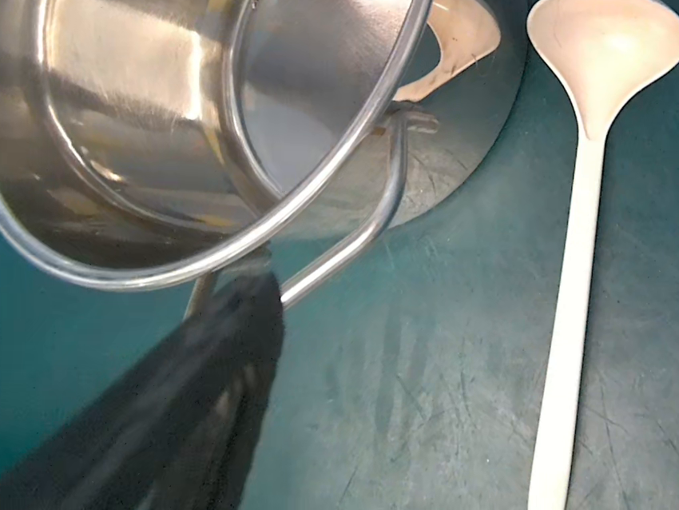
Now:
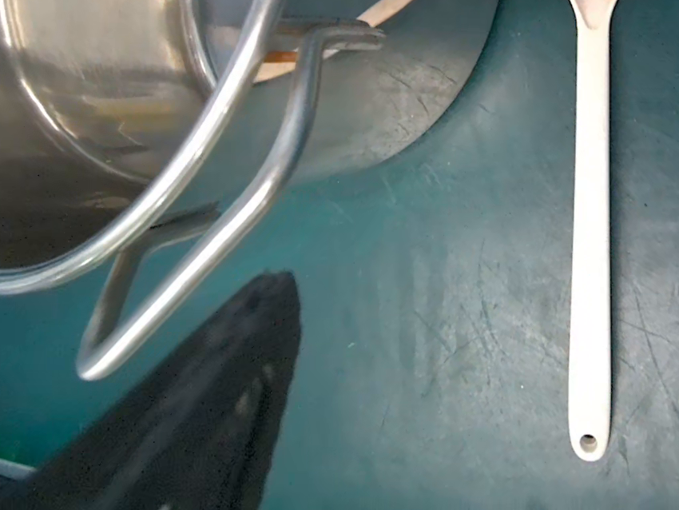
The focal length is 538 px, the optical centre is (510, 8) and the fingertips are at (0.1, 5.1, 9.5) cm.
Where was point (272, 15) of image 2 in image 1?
[385, 97]
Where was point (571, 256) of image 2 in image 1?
[550, 341]
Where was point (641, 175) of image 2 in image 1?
[617, 275]
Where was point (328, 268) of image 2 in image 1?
[320, 322]
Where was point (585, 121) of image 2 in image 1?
[577, 220]
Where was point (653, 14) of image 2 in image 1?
[642, 136]
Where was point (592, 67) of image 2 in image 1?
[588, 173]
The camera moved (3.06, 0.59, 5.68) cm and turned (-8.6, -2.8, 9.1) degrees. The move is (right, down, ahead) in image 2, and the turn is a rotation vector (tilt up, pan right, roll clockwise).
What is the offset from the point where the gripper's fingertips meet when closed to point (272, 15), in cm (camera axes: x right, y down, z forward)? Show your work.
Match in image 1: (385, 97)
Lens distortion: small
With the camera's turn undone = (385, 97) rotated by (8.6, 2.8, -9.1) degrees = (423, 31)
Parallax in x = 423 - 272 = 151 px
Pixels from centre = 423 - 510 = -87 px
Depth = (focal length * move right - pixels from centre * move ahead) / parallax = (538 * 3.06 - (-87) * 5.68) / 151 = (1646.28 - (-494.16)) / 151 = 2140.44 / 151 = 14.2 cm
Right of the camera = (x - centre x) * depth / focal length = (272 - 510) * 14.2 / 538 = -6.3 cm
Down from the camera = (y - centre y) * depth / focal length = (15 - 8) * 14.2 / 538 = 0.2 cm
Offset = (right, down, depth) - fingertips = (-6.3, 0.2, 14.2) - (0.1, 5.1, 9.5) = (-6.4, -4.9, 4.7) cm
If I closed now, would that point be between the fingertips? no
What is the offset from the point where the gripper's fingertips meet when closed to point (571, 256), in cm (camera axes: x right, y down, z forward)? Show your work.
Match in image 1: (550, 341)
Lens distortion: small, but non-square pixels can throw off triangulation
Estimated depth: about 27.5 cm
Right of the camera: about 3.1 cm
Down from the camera: about 11.9 cm
Offset = (right, down, depth) - fingertips = (3.1, 11.9, 27.5) - (0.1, 5.1, 9.5) = (3.0, 6.8, 18.0) cm
If I closed now, would that point be between the fingertips? no
